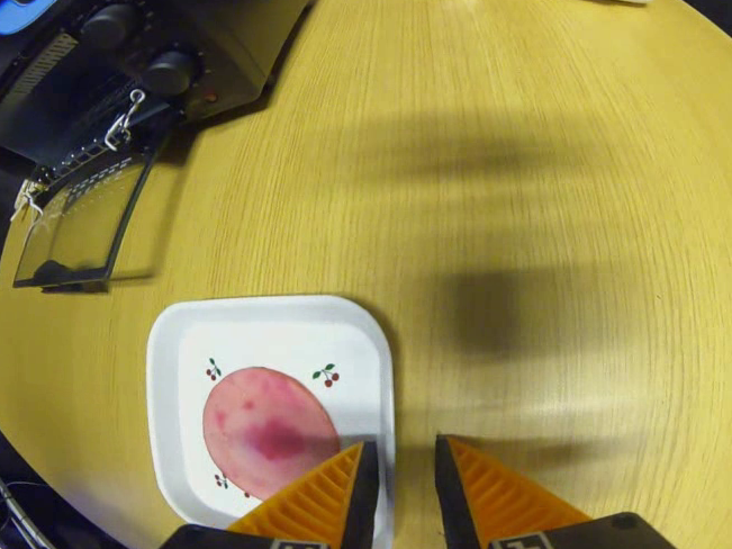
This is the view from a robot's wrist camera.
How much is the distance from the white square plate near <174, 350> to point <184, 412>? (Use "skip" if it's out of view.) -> 4.5cm
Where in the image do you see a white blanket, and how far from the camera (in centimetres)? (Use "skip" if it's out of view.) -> skip
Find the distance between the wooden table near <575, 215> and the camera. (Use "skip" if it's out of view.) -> 15.8cm
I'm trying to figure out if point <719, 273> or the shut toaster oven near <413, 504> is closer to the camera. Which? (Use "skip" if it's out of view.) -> skip
